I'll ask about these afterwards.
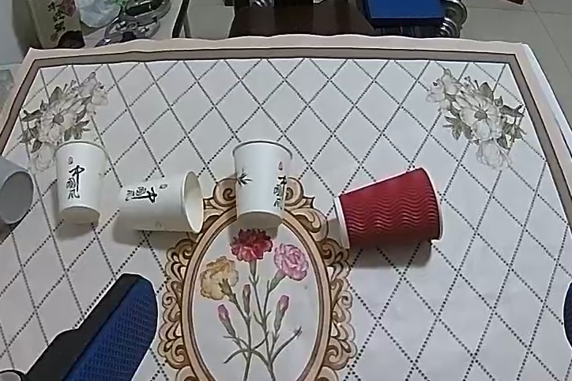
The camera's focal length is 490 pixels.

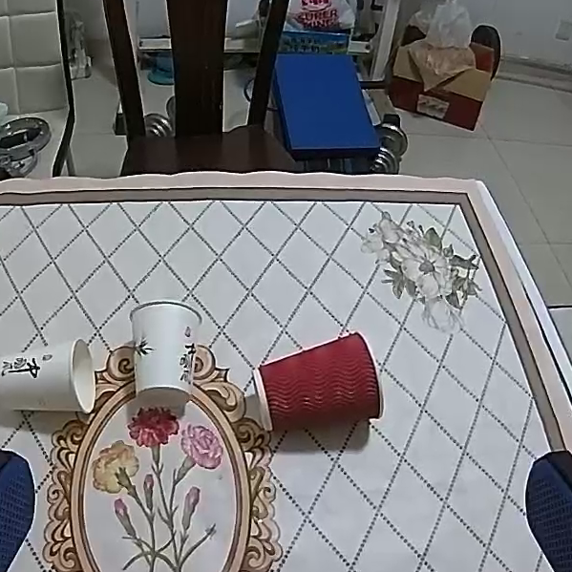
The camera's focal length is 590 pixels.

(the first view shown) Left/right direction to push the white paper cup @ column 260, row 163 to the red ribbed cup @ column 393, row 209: right.
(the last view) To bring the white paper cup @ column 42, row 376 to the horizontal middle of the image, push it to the right.
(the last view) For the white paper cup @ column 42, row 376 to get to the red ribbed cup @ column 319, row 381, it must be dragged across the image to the right.
